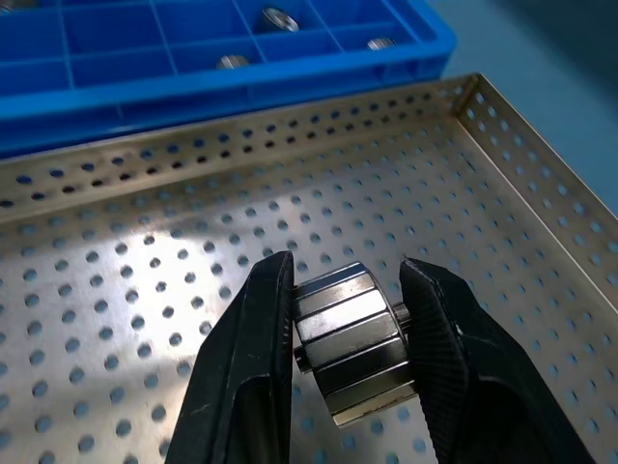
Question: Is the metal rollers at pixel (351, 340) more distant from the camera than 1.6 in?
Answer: yes

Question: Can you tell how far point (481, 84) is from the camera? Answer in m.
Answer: roughly 0.265 m

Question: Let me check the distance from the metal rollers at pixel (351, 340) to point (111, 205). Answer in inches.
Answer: roughly 6.9 in

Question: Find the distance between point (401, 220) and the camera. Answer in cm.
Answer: roughly 23.2 cm

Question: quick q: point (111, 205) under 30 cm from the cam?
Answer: yes

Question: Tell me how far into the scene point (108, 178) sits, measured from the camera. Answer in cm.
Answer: roughly 20.7 cm

